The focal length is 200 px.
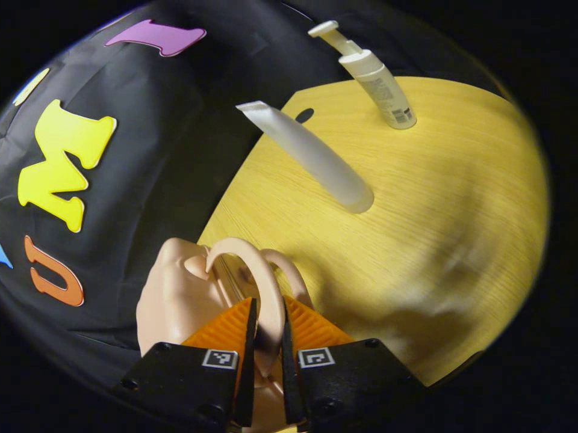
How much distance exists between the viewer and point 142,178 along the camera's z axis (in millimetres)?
323

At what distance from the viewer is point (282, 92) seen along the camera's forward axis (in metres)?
0.408

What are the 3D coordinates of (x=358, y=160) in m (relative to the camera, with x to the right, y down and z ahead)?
(0.099, -0.088, 0.246)

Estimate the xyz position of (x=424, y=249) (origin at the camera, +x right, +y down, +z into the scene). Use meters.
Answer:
(0.138, 0.036, 0.155)

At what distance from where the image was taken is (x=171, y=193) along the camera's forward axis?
15.02 inches

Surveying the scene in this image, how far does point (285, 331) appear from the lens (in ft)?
0.274

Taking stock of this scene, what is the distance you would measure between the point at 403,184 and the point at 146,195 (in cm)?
48.3

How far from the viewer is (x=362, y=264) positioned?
192mm

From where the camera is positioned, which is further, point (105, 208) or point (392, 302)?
point (105, 208)

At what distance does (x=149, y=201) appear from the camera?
355 millimetres

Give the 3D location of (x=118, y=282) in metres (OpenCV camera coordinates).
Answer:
(-0.507, 0.231, 0.369)

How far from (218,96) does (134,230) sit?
0.422 metres

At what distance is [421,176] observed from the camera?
18.2cm

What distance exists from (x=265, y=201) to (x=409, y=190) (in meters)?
0.245

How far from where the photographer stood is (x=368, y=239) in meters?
0.200

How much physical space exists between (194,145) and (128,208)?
231mm

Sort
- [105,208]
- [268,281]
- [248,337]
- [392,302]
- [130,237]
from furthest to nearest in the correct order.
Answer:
1. [130,237]
2. [105,208]
3. [392,302]
4. [268,281]
5. [248,337]

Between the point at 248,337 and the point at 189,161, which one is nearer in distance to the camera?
the point at 248,337

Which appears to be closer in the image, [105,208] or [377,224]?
[377,224]

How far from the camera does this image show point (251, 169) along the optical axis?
420mm

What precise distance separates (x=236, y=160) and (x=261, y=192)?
0.148m

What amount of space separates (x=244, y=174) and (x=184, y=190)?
0.150 meters

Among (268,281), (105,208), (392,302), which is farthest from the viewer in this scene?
(105,208)
